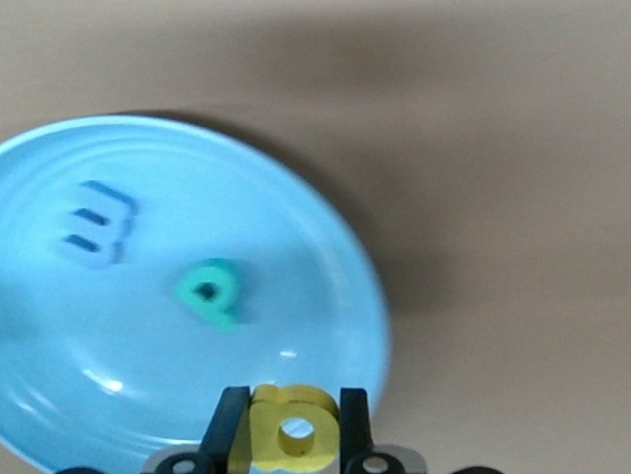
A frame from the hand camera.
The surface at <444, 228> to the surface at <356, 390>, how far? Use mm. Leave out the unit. 107
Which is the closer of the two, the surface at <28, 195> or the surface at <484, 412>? surface at <28, 195>
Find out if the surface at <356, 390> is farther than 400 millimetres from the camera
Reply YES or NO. NO.
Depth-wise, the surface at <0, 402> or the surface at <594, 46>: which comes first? surface at <594, 46>
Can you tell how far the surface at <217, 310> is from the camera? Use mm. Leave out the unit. 252
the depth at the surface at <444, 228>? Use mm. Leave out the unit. 244
